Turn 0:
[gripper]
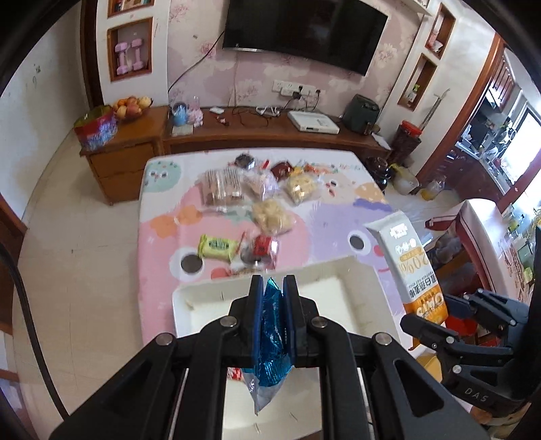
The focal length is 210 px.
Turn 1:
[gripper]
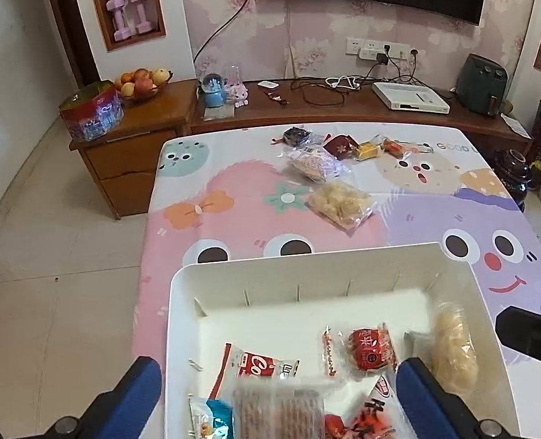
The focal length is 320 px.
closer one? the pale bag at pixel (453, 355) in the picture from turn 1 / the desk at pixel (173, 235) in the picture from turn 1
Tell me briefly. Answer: The nearer one is the pale bag.
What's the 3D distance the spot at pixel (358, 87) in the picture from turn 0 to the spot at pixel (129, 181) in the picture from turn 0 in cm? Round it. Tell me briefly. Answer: Just about 185 cm.
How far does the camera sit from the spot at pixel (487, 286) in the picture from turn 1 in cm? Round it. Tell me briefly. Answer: Around 36 cm.
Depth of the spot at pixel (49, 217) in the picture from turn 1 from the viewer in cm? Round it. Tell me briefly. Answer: The spot at pixel (49, 217) in the picture from turn 1 sits about 151 cm away.
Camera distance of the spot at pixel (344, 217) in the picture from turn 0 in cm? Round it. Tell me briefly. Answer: That's 49 cm.
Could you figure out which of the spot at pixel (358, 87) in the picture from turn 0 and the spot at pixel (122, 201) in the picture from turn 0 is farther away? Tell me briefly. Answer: The spot at pixel (358, 87) in the picture from turn 0 is farther.
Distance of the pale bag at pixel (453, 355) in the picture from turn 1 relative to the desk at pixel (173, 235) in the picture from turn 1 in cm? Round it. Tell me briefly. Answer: It's about 39 cm.
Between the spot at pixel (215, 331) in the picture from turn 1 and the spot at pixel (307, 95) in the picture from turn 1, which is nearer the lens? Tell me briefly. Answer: The nearer one is the spot at pixel (215, 331) in the picture from turn 1.
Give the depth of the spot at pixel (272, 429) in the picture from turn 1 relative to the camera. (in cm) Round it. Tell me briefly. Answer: Looks like 23 cm.
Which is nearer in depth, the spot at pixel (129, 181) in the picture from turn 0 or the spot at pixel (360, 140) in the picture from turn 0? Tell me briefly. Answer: That's the spot at pixel (129, 181) in the picture from turn 0.
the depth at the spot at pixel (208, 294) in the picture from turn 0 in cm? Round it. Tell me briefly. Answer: Around 29 cm.
